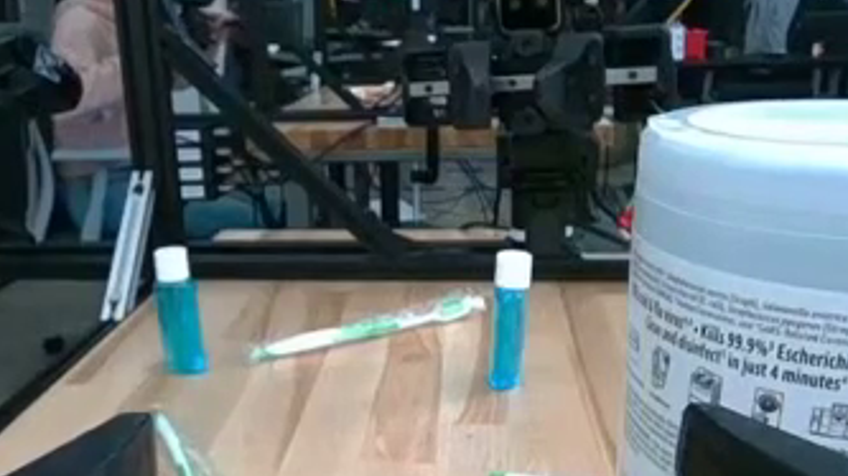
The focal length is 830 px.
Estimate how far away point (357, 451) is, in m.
0.489
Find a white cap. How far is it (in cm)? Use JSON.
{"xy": [510, 258], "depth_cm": 54.0}
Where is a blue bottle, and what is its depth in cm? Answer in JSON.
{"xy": [171, 291], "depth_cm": 57.5}
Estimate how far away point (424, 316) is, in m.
0.683
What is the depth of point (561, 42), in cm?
56.2
